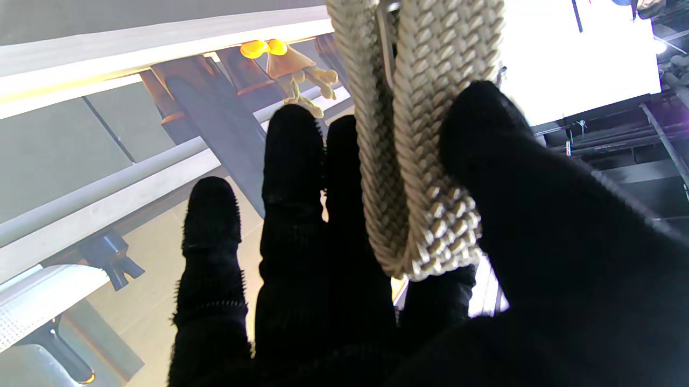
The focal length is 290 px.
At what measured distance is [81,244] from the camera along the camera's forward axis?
0.915 ft

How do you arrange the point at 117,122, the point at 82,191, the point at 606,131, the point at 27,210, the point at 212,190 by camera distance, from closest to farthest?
the point at 212,190 < the point at 27,210 < the point at 82,191 < the point at 117,122 < the point at 606,131

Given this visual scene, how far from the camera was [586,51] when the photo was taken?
123.91 inches

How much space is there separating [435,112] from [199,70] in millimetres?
418

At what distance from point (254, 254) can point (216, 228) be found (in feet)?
0.981

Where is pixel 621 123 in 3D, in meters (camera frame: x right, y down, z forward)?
(3.399, -0.854, 3.545)

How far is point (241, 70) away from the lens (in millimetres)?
447

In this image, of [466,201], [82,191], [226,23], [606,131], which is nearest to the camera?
[466,201]

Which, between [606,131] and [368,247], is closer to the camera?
[368,247]

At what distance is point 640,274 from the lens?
0.043 meters

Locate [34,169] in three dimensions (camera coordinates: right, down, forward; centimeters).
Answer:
(-29.2, -2.3, 27.2)

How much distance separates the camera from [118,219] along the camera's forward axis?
0.993 feet

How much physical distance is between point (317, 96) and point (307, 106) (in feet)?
0.122

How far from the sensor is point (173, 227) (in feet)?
1.096

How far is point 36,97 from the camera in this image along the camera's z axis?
286 mm

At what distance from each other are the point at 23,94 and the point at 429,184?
40.1cm

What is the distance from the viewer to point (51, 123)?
0.947ft

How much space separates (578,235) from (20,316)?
0.380 metres

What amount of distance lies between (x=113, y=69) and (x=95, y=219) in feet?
0.579

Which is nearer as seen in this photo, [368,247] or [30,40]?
[368,247]

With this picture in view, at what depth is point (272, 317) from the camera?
88 mm

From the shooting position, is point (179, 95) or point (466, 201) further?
point (179, 95)

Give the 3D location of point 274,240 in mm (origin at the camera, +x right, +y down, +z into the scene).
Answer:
(-22, 15, 94)
